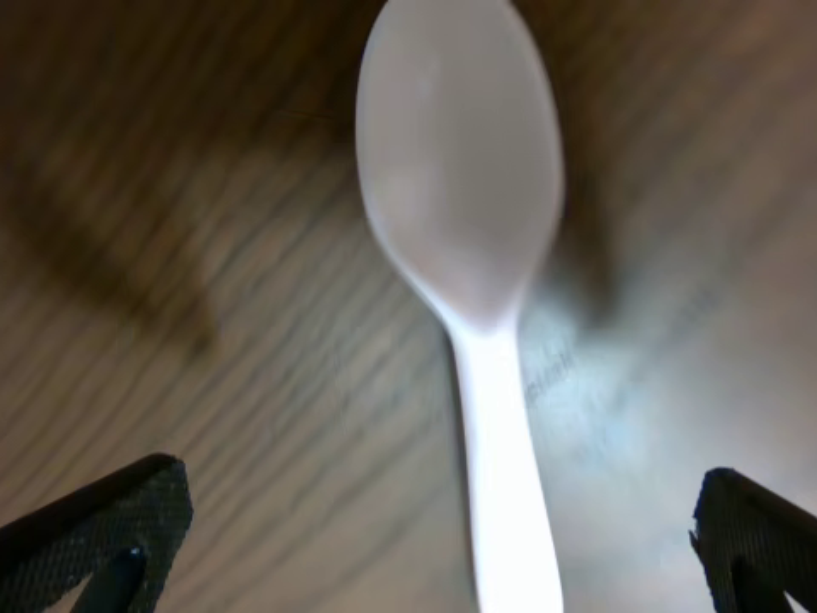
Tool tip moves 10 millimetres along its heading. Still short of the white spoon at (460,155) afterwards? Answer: yes
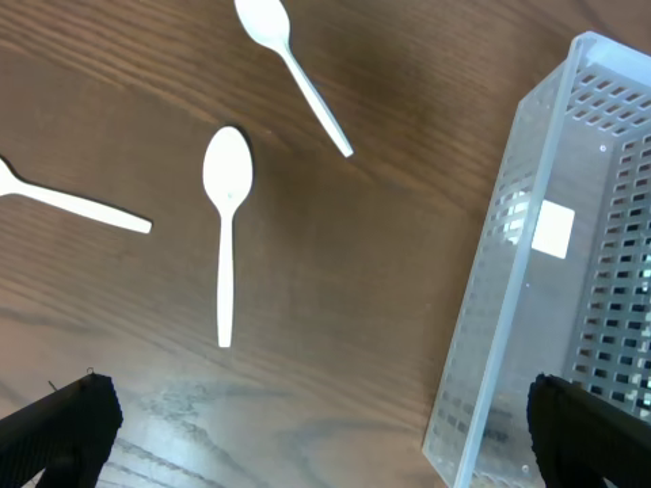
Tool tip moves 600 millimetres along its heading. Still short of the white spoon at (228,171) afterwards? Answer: no
